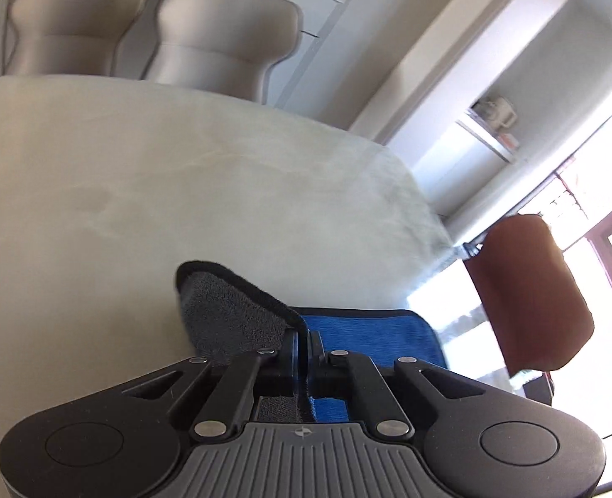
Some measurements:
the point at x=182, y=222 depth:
257 mm.
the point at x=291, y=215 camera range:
330 mm.
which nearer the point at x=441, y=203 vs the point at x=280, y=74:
The point at x=280, y=74.
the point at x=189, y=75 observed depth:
768 mm.
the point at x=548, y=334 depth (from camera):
603 mm.
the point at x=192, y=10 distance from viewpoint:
637 mm.
